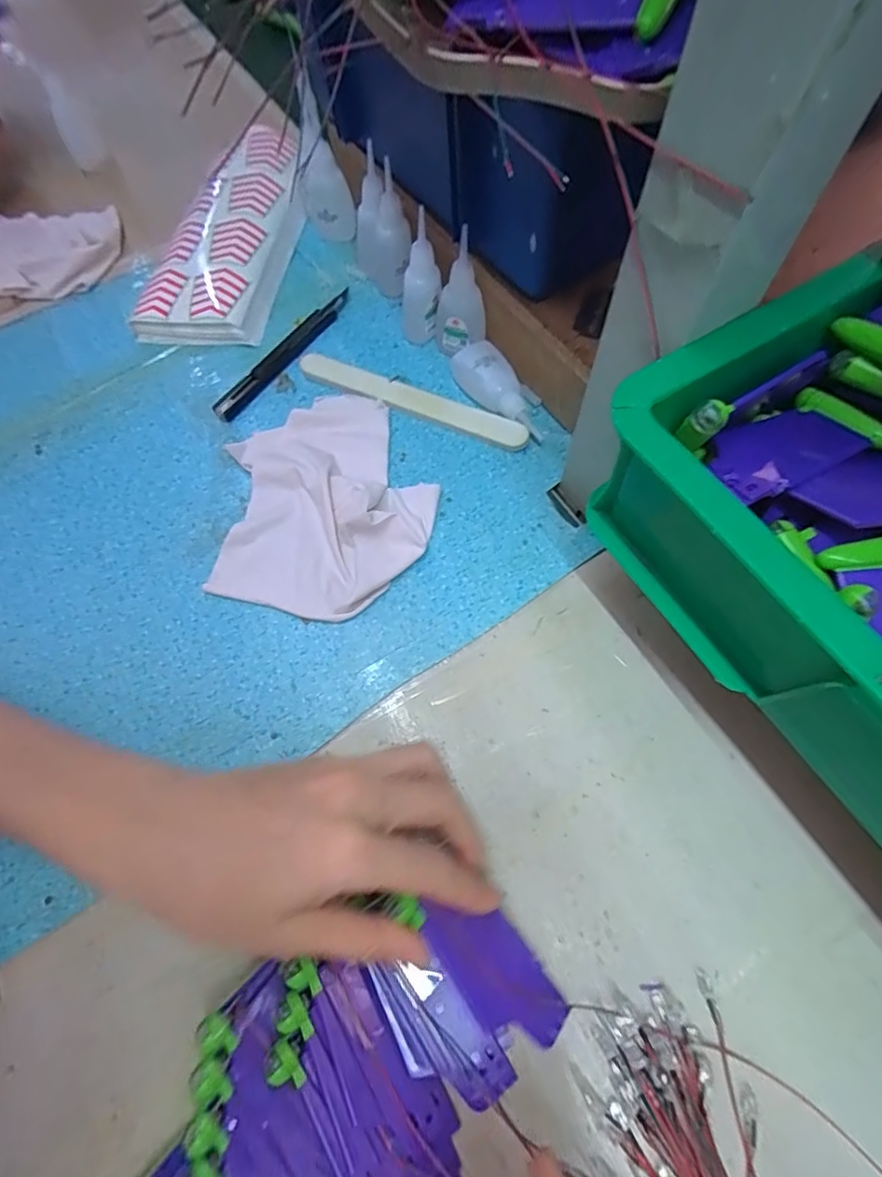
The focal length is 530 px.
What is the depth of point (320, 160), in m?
0.40
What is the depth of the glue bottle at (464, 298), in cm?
36.3
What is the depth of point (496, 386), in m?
0.35
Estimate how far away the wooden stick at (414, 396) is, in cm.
37.2
